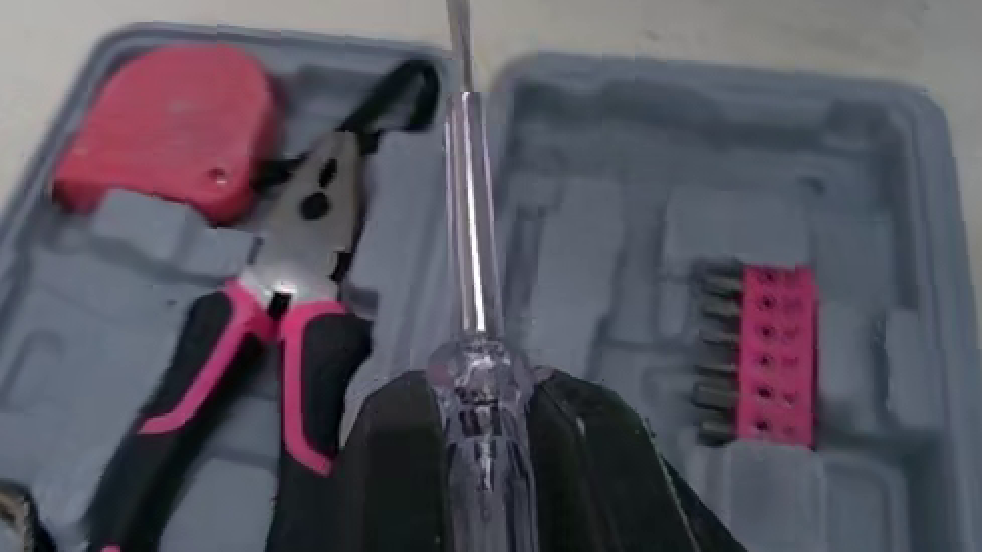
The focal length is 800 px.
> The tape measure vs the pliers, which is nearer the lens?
pliers
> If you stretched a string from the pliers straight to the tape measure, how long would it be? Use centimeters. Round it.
9
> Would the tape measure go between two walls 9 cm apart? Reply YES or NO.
YES.
